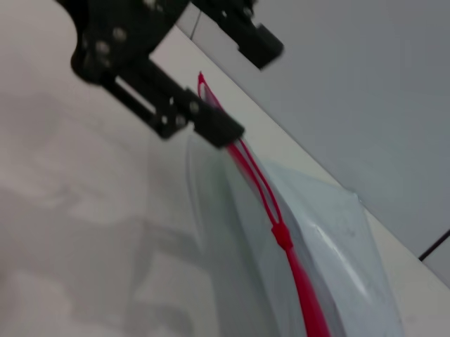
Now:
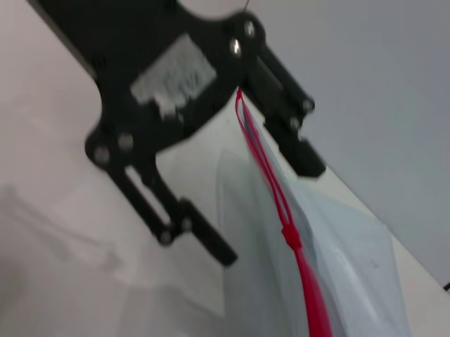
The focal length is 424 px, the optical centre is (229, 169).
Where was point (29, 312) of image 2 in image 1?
out of view
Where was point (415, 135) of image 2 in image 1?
[384, 108]
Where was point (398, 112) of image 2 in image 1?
[365, 86]
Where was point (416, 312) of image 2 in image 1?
[392, 284]
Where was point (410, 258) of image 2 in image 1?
[384, 232]
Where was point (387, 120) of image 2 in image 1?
[355, 95]
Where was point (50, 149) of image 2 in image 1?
[5, 138]
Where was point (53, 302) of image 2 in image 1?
[9, 293]
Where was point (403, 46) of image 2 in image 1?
[367, 18]
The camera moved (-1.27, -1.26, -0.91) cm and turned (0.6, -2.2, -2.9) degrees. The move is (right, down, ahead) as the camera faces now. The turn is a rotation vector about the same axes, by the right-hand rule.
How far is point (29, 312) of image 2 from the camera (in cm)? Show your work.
Match in image 1: out of view, so can't triangulate
Estimated depth ~ 23.9 cm
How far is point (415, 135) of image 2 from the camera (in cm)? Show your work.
Match in image 1: (384, 108)
Lens distortion: small
With the camera's turn undone = (384, 108) rotated by (-0.6, 2.2, 2.9) degrees = (405, 120)
Shift in y = 120 - 135 = -15 px
Pixels from centre = 120 - 169 = -49 px
Depth = (focal length * move down - pixels from centre * move ahead) / shift = (424 * (-1.26) - (-49) * (-0.91)) / (-15) = (-534.24 - 44.59) / (-15) = -578.83 / (-15) = 38.6 cm
